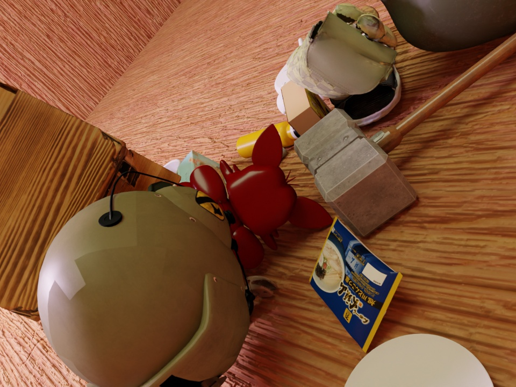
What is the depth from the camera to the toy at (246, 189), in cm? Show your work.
Edge pixels: (197, 166), (259, 264)
True size across the line of sight ≈ 16.0 cm
Size in the image = √((259 - 197)² + (264 - 166)²) = 116 px
Focal length ≈ 490 px
Distance from the camera = focal length × true size / size in the image = 490 × 16.0 / 116 = 67.6 cm
